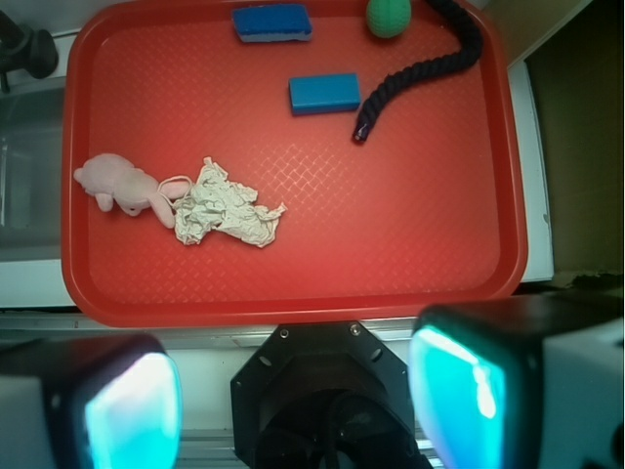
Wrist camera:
**Give the pixel coordinates of the pink bunny.**
column 119, row 184

**For this image, is the spot at column 190, row 287 less than 50 centimetres away from the camera?**
yes

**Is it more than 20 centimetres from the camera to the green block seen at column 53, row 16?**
I don't see a green block.

**Could you check if the crumpled white paper wad seen at column 228, row 208 is closer to the camera than 12 centimetres?**
no

